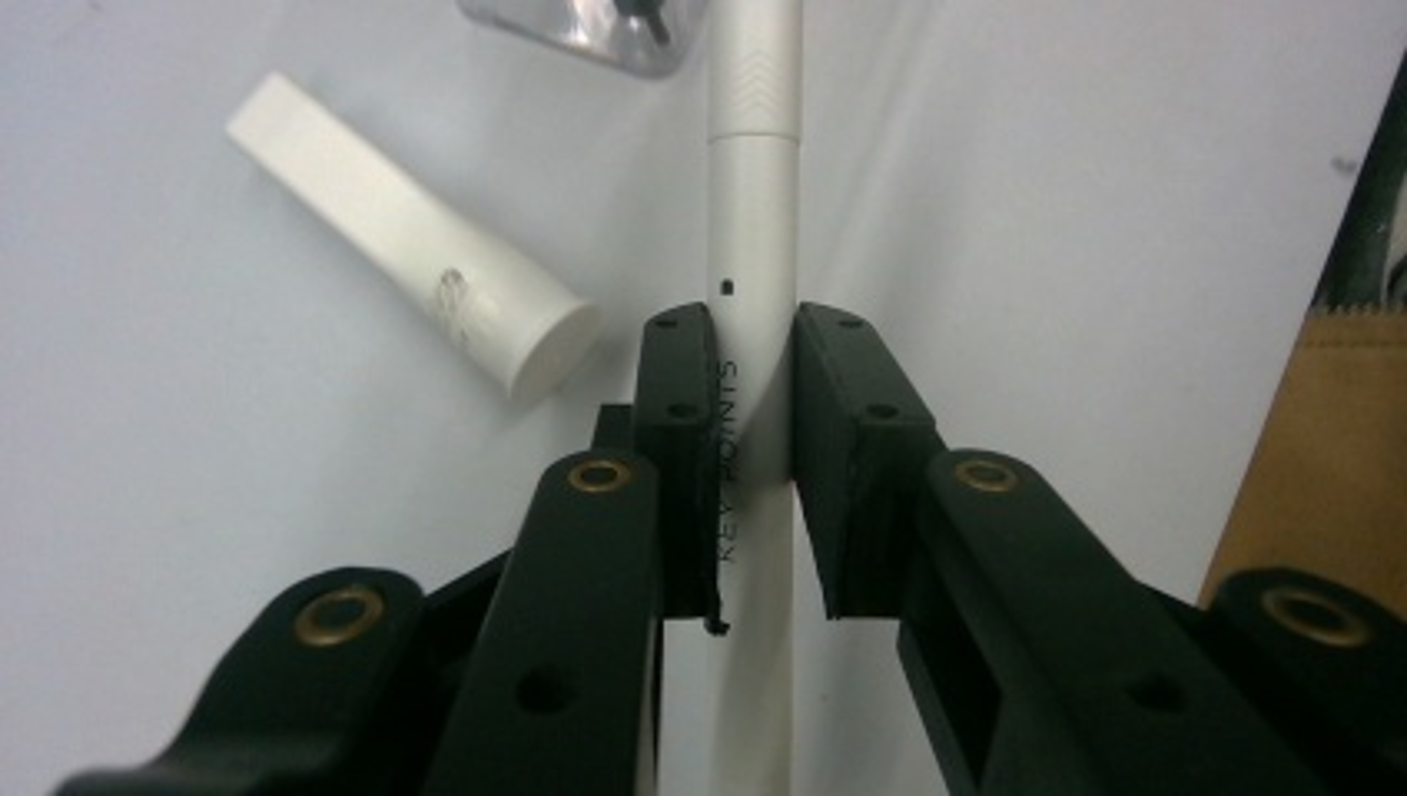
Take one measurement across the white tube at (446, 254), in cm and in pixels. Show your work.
Real span: about 9.1 cm
Edge pixels: (263, 83), (569, 368)
Span in the image = sqrt((569 - 263)^2 + (368 - 83)^2) = 418 px
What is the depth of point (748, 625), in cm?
9.4
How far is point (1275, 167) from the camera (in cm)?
15.6
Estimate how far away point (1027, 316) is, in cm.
15.7
